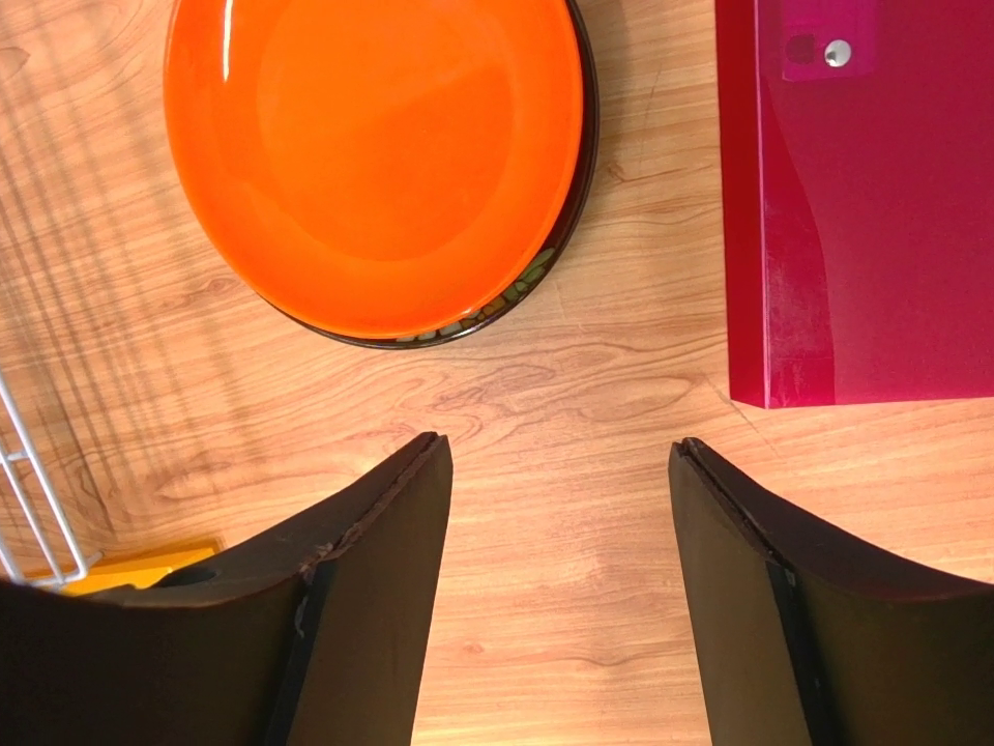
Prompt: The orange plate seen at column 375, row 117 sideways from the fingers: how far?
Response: The off-center distance of the orange plate seen at column 375, row 117 from the gripper centerline is 6.6 cm to the left.

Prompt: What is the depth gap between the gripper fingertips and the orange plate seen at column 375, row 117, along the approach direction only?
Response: The forward offset of the orange plate seen at column 375, row 117 from the gripper's fingertips along the gripper's pointing direction is 14.3 cm.

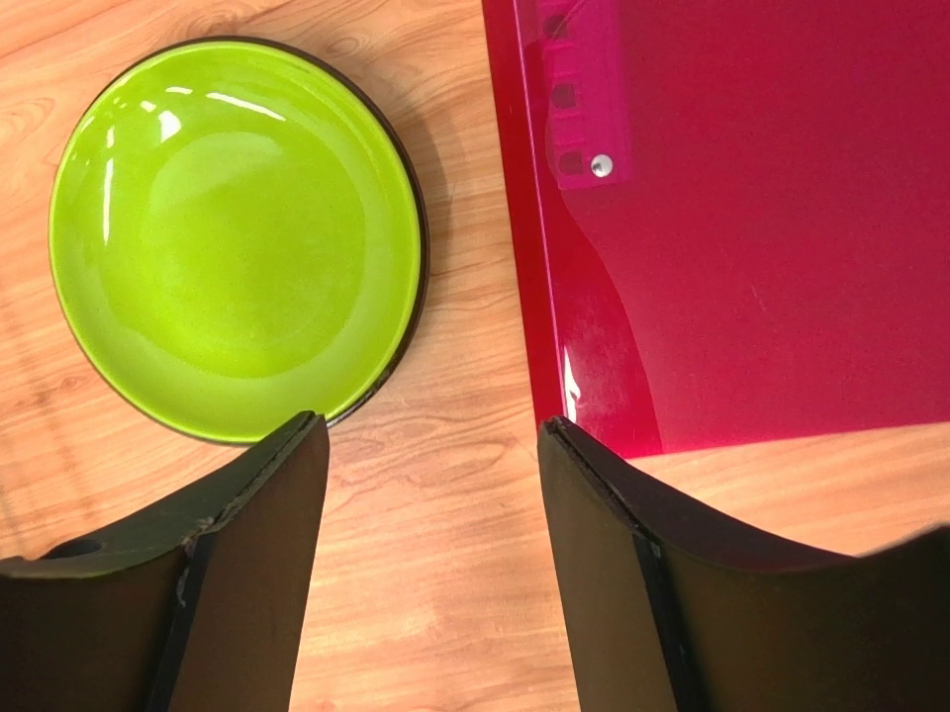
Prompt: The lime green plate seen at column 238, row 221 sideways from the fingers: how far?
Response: The off-center distance of the lime green plate seen at column 238, row 221 from the gripper centerline is 7.8 cm to the left.

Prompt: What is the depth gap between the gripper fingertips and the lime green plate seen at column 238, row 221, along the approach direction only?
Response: The forward offset of the lime green plate seen at column 238, row 221 from the gripper's fingertips along the gripper's pointing direction is 12.6 cm.

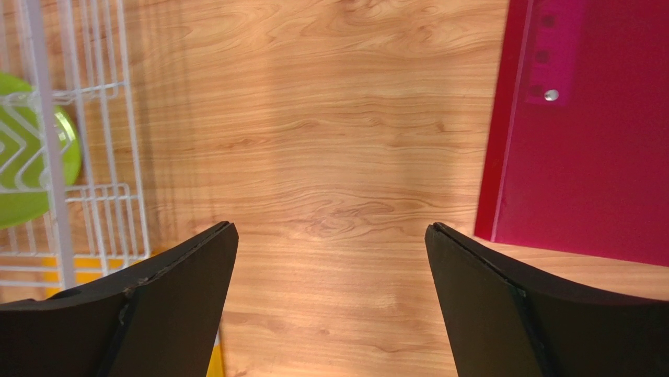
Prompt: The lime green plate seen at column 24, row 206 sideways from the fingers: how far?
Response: The off-center distance of the lime green plate seen at column 24, row 206 from the gripper centerline is 30.4 cm to the left.

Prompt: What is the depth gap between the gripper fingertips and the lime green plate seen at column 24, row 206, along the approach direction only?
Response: The forward offset of the lime green plate seen at column 24, row 206 from the gripper's fingertips along the gripper's pointing direction is 11.4 cm.

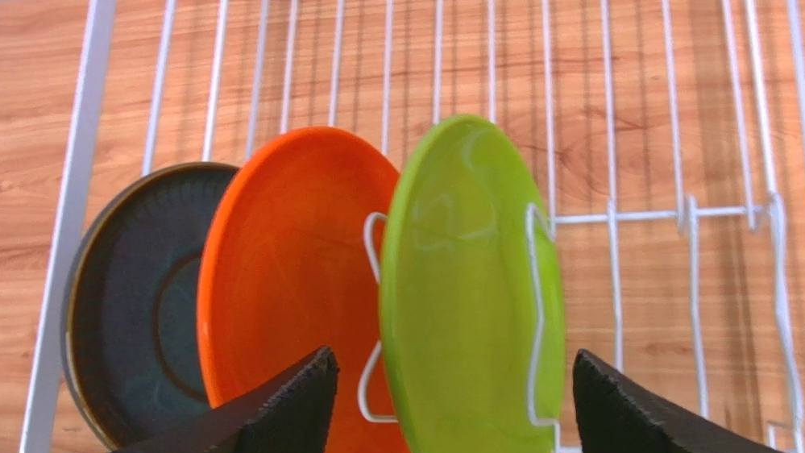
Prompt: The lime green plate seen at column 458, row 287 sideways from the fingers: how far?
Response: The off-center distance of the lime green plate seen at column 458, row 287 from the gripper centerline is 0.1 cm to the right.

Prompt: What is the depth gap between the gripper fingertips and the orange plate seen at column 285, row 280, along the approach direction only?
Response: The forward offset of the orange plate seen at column 285, row 280 from the gripper's fingertips along the gripper's pointing direction is 3.5 cm.

